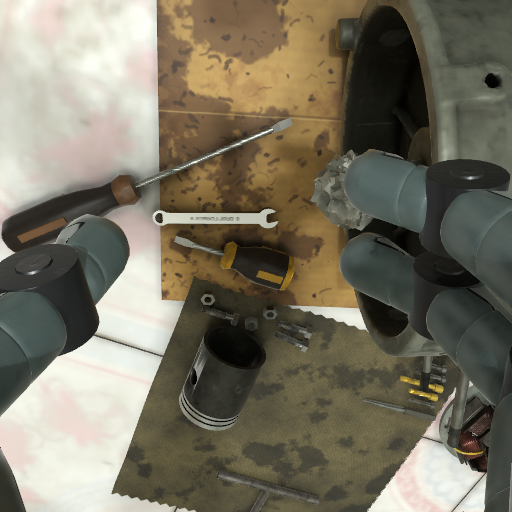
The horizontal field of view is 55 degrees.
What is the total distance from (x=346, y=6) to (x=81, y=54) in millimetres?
185

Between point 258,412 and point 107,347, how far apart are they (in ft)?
0.530

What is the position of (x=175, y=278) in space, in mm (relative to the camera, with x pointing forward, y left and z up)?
(418, 69, -19)

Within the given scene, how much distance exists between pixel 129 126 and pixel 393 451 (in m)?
0.417

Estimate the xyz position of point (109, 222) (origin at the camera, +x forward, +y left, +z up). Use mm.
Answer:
(124, 37, 8)

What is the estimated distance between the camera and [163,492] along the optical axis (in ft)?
1.755

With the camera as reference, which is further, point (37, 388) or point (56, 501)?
point (56, 501)

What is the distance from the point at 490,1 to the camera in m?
0.204

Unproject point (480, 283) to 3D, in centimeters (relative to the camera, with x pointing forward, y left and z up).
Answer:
(10.7, -4.9, -0.6)

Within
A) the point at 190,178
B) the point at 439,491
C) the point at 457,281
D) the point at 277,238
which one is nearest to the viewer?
the point at 457,281

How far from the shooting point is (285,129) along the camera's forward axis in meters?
0.366

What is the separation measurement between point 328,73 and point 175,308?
9.12 inches

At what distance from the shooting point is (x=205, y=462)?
0.517m

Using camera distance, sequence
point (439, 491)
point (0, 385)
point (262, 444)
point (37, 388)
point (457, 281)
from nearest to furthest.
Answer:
point (0, 385) → point (457, 281) → point (37, 388) → point (262, 444) → point (439, 491)

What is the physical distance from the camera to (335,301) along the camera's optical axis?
0.433m

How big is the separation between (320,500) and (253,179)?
0.381 metres

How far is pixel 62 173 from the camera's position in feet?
1.240

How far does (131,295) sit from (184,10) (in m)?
0.230

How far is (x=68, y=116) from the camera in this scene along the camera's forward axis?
1.179ft

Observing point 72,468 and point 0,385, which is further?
point 72,468

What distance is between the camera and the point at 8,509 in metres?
0.061

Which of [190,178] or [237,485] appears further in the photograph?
[237,485]

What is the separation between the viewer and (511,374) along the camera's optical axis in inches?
3.36
